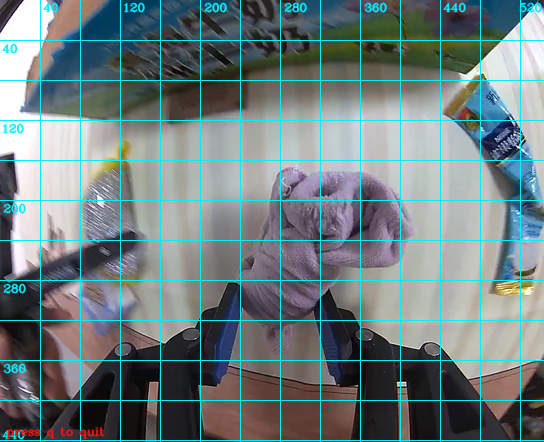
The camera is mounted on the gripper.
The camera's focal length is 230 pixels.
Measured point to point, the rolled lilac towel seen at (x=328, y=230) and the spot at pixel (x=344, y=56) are 113 millimetres apart.
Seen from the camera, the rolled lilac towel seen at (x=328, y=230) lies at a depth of 79 millimetres.
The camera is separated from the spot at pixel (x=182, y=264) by 178 millimetres.
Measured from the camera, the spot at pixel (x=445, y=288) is 122 millimetres away.
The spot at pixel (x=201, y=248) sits 170 millimetres from the camera.
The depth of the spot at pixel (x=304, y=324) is 155 millimetres.
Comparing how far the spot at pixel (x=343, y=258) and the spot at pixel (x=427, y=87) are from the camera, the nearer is the spot at pixel (x=343, y=258).
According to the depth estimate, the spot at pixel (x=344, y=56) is 112 millimetres from the camera.
